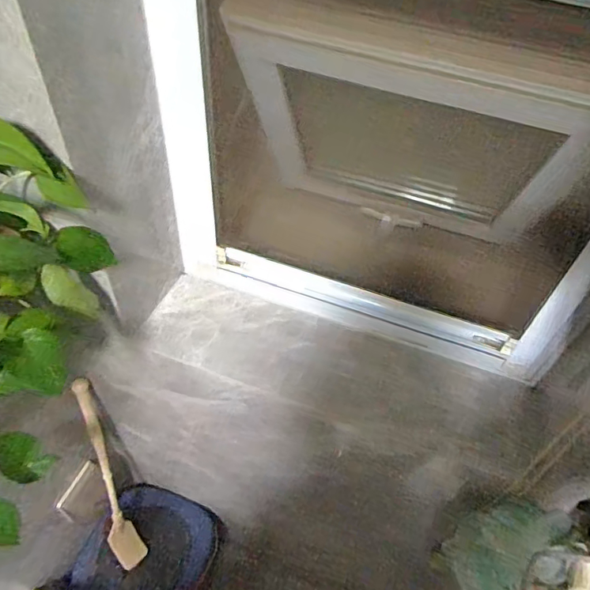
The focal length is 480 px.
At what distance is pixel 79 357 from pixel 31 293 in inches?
7.01

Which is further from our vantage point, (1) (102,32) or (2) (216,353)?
(2) (216,353)

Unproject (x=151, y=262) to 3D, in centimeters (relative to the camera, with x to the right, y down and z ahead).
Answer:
(-20.6, -4.8, 69.4)

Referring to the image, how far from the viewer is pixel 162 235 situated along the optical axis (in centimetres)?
72.4

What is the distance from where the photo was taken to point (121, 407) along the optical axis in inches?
36.03

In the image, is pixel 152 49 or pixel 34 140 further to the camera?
pixel 152 49

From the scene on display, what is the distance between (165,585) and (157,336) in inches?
25.32

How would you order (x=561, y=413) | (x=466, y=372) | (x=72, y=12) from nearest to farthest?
(x=72, y=12)
(x=561, y=413)
(x=466, y=372)

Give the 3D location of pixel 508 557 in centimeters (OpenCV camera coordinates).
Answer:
(28.4, 34.8, 62.8)

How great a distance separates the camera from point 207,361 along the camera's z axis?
27.67 inches

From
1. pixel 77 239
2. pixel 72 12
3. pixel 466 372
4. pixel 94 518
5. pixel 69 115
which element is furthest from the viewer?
pixel 94 518

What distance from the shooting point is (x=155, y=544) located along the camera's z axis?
3.462 ft

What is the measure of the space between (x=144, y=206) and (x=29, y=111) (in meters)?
0.215

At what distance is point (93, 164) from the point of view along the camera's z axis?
54.1 centimetres

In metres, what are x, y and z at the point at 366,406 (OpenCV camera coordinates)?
(0.118, 0.184, 0.782)

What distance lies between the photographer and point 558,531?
60.2 centimetres

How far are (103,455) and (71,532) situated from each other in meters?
0.181

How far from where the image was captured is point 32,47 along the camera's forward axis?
40.6cm

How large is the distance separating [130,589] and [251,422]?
1.894 feet

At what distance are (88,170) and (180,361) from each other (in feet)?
0.959

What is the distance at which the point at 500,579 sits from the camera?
0.636 metres

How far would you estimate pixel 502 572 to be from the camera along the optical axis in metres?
0.633
